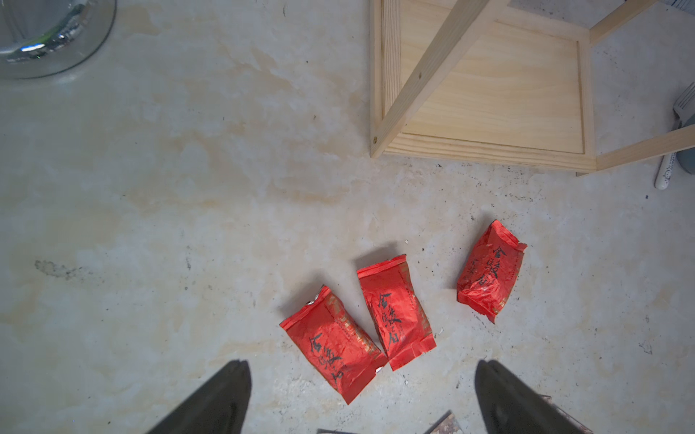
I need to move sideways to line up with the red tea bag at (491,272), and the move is 14 cm to the right.
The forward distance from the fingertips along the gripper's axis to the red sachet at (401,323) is 12 cm.
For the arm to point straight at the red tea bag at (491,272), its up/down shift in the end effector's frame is 7 cm down.
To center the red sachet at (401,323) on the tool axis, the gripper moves 5 cm to the right and 10 cm down.
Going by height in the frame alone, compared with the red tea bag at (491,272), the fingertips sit lower.
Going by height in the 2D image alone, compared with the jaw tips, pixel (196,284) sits higher.
